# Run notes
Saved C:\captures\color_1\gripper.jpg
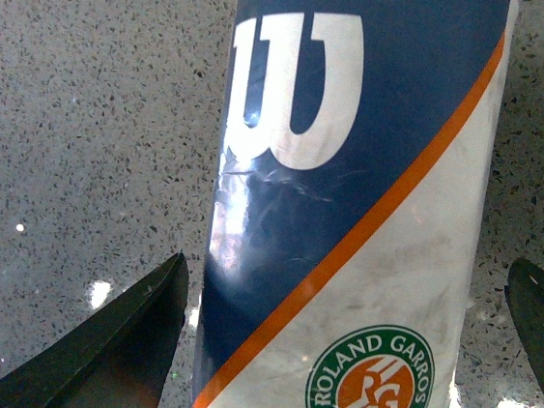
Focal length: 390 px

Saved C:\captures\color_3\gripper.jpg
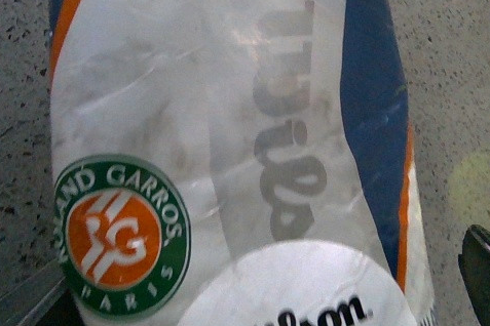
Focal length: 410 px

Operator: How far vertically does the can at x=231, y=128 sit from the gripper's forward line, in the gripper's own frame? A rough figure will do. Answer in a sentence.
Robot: The up/down offset of the can at x=231, y=128 from the tool axis, in the gripper's frame, is 0.04 m up.
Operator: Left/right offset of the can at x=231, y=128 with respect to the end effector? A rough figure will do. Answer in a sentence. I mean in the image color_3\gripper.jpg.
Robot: The sideways correction needed to align the end effector with the can at x=231, y=128 is 0.01 m left.
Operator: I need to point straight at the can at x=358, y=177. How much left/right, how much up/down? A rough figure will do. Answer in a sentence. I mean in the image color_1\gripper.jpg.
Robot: Depth aside, aligning with the can at x=358, y=177 needs a move of 0.00 m right and 0.03 m up.
